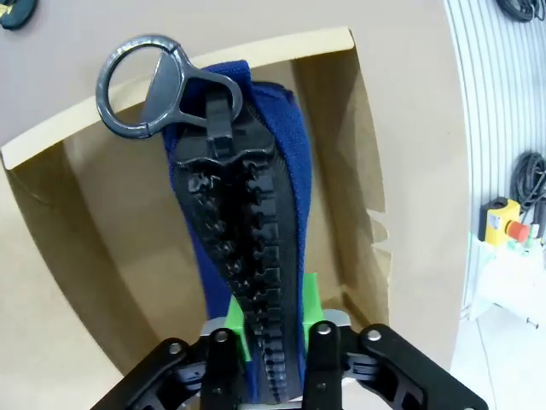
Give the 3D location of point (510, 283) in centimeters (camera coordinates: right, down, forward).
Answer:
(50.3, 15.7, 50.9)

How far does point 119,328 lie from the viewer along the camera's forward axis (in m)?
0.183

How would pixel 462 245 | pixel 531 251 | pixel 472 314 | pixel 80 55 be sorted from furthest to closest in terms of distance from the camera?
pixel 472 314 → pixel 531 251 → pixel 462 245 → pixel 80 55

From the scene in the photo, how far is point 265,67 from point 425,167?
0.180 metres

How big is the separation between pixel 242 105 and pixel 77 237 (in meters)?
0.148

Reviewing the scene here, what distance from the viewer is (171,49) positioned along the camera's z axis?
0.277 ft

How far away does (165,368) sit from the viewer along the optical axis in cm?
8.9

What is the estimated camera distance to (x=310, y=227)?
0.847 feet

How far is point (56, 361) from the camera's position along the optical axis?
134 millimetres

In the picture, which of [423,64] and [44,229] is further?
[423,64]

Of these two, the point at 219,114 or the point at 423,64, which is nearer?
the point at 219,114

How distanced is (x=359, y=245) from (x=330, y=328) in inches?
4.82

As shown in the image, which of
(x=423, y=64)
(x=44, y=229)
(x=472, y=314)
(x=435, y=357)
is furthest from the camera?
(x=472, y=314)

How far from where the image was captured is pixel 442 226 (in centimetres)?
30.9

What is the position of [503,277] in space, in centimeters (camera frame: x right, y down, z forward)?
(49.7, 14.6, 52.9)

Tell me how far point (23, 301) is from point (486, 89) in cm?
66.8

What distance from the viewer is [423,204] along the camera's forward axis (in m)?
0.290

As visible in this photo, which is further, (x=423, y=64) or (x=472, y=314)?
(x=472, y=314)

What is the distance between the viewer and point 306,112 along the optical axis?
0.222 metres

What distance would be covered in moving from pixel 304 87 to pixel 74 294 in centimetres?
20.3

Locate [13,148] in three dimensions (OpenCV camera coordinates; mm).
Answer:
(-117, -28, 102)

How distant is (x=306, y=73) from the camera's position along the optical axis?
0.678 ft

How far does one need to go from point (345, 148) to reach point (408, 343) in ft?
0.420
